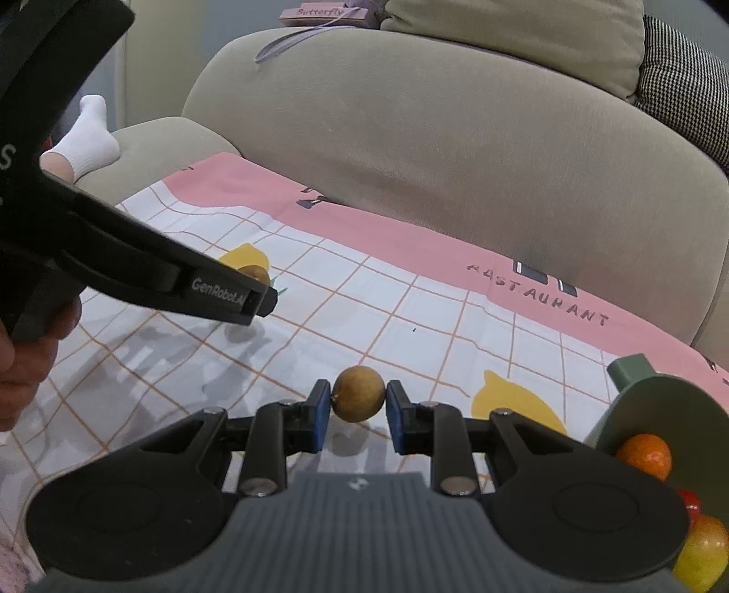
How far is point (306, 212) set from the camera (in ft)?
1.187

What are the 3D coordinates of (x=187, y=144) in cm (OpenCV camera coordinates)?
(-27.4, -26.1, 45.4)

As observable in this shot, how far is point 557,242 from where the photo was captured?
354 millimetres

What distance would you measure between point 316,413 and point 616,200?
418 millimetres

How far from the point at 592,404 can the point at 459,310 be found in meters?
0.133

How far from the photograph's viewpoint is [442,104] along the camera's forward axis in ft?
1.212

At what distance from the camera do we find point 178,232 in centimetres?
31.5

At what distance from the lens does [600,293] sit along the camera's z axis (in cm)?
34.4

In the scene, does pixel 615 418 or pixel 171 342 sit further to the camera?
pixel 171 342

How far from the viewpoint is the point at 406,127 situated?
1.285 ft

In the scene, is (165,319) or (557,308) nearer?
(165,319)

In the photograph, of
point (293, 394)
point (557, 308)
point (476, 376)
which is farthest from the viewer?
point (557, 308)

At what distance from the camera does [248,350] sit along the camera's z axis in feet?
0.690

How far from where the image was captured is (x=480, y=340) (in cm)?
24.5

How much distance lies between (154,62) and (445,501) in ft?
6.533

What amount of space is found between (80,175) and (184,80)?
52.66 inches

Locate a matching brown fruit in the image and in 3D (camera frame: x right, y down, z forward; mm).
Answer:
[358, 393], at (0, 34, 132)

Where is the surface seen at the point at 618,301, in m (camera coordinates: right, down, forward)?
(0.323, -0.008, 0.336)

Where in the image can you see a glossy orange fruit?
(646,456)

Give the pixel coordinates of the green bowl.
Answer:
(661, 402)
